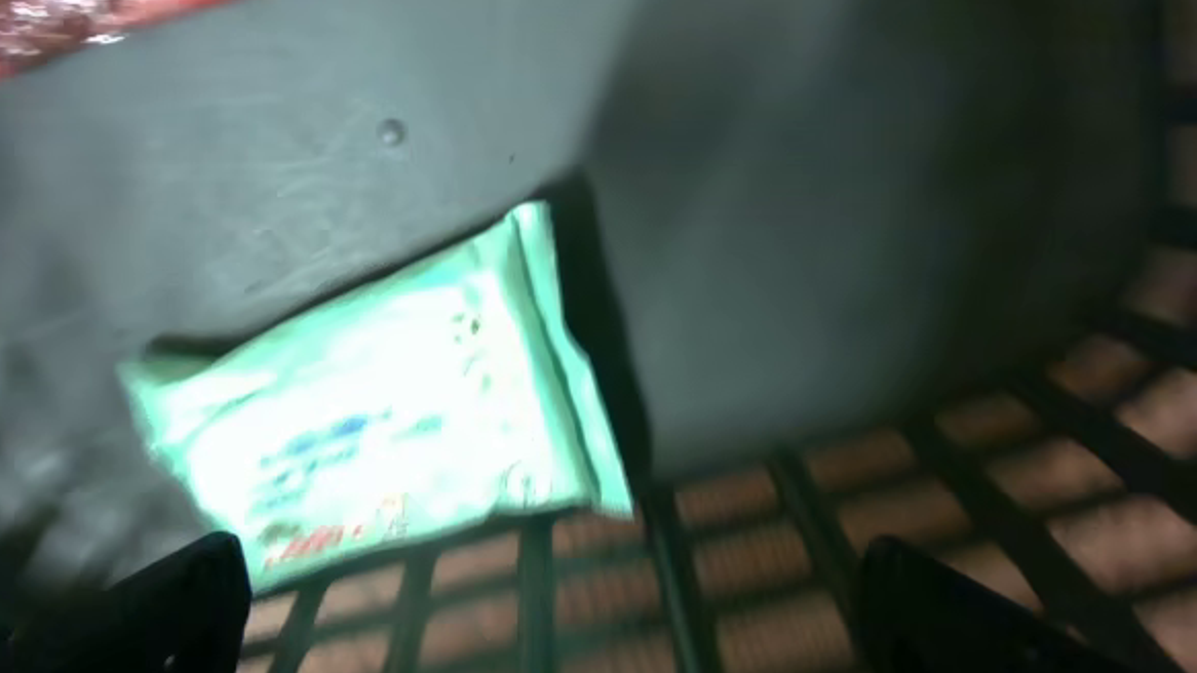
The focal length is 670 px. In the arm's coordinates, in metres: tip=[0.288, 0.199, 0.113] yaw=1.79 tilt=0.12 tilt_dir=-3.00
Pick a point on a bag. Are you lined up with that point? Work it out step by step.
Bag: pixel (401, 419)
Spot straight below the gripper: (538, 366)
Gap right in the picture ≈ -0.036 m
Gap up in the picture ≈ -0.015 m
Picture right, in the arm's axes = (cos(yaw), sin(yaw)) = (cos(1.79), sin(1.79)) = (-0.217, 0.976)
Picture up, in the arm's axes = (-sin(yaw), cos(yaw)) = (-0.976, -0.217)
Move = gap right * picture right + gap up * picture up = -0.036 * (-0.217, 0.976) + (-0.015) * (-0.976, -0.217) = (0.022, -0.032) m
Goal = tip + move = (0.288, 0.199) + (0.022, -0.032) = (0.310, 0.167) m
Distance to move = sqrt(0.022^2 + (-0.032)^2) = 0.039 m
Lined up (within 0.02 m)? 0.039 >= 0.02, so no
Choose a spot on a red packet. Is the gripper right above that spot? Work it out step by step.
Red packet: pixel (21, 15)
Spot straight below the gripper: (538, 366)
Gap right in the picture ≈ -0.120 m
Gap up in the picture ≈ 0.082 m
Picture right, in the arm's axes = (cos(yaw), sin(yaw)) = (cos(1.79), sin(1.79)) = (-0.217, 0.976)
Picture up, in the arm's axes = (-sin(yaw), cos(yaw)) = (-0.976, -0.217)
Move = gap right * picture right + gap up * picture up = -0.120 * (-0.217, 0.976) + 0.082 * (-0.976, -0.217) = (-0.054, -0.135) m
Goal = tip + move = (0.288, 0.199) + (-0.054, -0.135) = (0.234, 0.064) m
Distance to move = sqrt((-0.054)^2 + (-0.135)^2) = 0.145 m
Lined up (within 0.02 m)? 0.145 >= 0.02, so no
